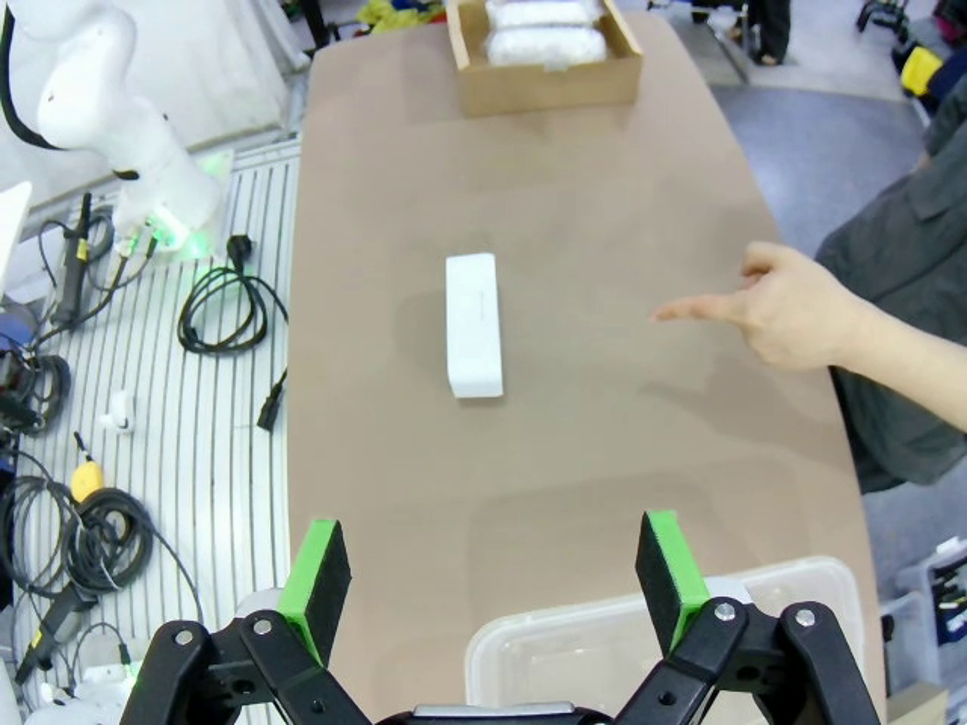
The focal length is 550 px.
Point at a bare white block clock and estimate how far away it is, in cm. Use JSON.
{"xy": [473, 325], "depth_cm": 50.3}
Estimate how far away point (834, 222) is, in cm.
168.6
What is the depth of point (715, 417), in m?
0.53
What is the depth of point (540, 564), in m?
0.49
